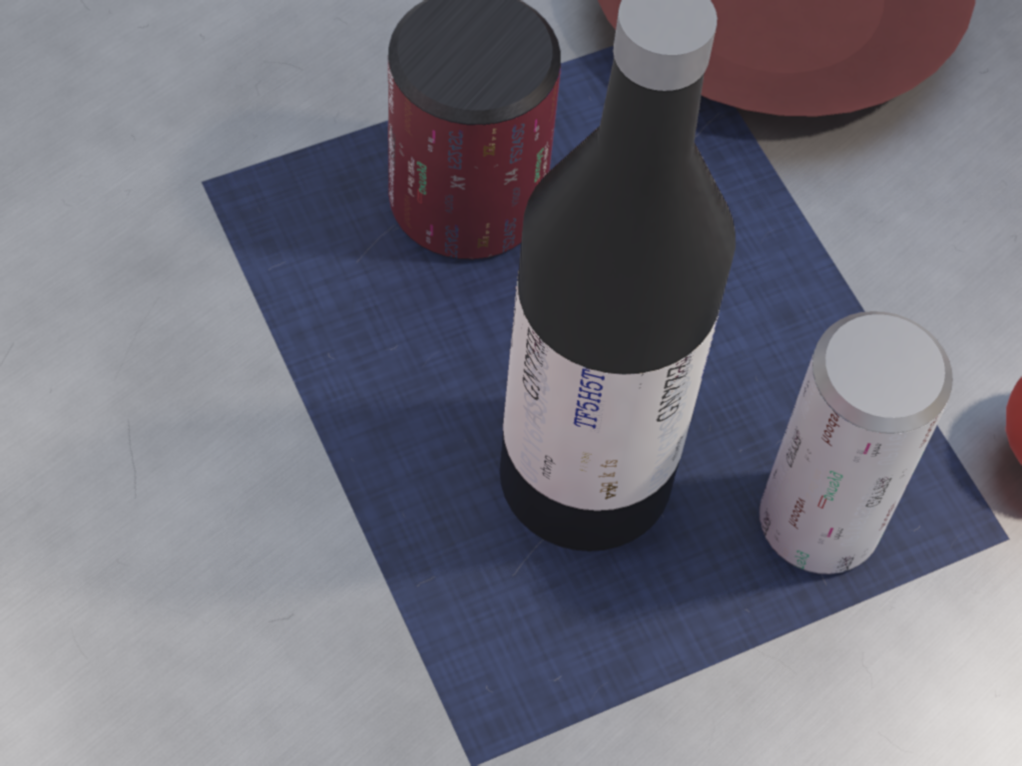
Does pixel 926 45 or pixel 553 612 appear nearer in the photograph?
pixel 553 612

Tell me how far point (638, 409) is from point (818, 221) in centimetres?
23.8

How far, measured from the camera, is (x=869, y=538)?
806mm

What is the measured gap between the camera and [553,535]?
2.712 feet

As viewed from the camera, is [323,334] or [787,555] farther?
[323,334]

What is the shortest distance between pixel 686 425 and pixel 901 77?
0.875 feet

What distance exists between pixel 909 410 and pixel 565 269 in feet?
0.482

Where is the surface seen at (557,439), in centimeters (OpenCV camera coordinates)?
(1.8, 2.2, 75.7)

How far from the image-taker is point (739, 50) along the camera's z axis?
97.1 centimetres

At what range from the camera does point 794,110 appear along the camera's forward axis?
0.929 m

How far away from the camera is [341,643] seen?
807mm

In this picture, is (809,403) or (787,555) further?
(787,555)

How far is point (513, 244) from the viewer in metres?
0.902

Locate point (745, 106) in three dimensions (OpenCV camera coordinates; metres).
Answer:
(0.112, -0.132, 0.928)

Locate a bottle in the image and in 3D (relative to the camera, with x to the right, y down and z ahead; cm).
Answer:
(618, 295), at (3.7, -3.0, 66.6)

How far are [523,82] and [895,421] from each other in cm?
22.1

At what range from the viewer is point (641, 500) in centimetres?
80.2

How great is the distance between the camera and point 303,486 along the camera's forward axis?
842 millimetres
